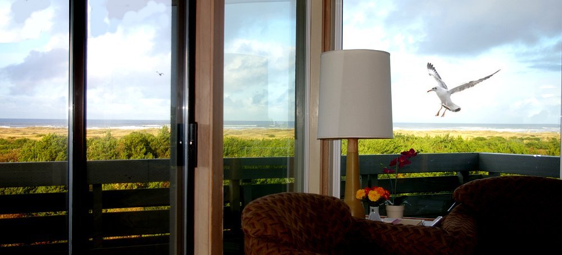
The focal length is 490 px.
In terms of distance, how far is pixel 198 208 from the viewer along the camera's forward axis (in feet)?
8.73

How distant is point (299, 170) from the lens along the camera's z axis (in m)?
3.47

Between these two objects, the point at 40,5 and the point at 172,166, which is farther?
the point at 172,166

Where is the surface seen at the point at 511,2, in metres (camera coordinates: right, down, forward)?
(1.66, -0.90, 3.52)

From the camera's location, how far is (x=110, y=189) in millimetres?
2207

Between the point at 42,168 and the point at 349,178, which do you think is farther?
the point at 349,178

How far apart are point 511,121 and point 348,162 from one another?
1.66m

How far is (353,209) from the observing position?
243 centimetres

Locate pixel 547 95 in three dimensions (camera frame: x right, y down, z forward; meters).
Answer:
(1.83, -0.22, 3.37)

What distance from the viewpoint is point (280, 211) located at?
179cm

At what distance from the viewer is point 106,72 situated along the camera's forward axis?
216 centimetres

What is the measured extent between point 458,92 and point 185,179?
2.18m

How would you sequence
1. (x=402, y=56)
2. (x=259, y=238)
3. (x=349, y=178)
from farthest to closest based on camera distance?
(x=402, y=56), (x=349, y=178), (x=259, y=238)

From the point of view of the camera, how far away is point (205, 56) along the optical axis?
2590mm

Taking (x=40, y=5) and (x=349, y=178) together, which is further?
(x=349, y=178)

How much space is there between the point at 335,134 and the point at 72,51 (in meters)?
1.20

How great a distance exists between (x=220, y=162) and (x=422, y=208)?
6.25 ft

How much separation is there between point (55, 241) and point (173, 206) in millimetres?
686

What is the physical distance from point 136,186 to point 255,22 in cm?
123

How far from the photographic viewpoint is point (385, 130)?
232cm

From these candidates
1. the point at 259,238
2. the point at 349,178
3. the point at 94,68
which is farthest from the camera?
the point at 349,178

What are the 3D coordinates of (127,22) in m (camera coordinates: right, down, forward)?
(-0.70, -0.48, 2.24)

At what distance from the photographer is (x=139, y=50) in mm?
2311
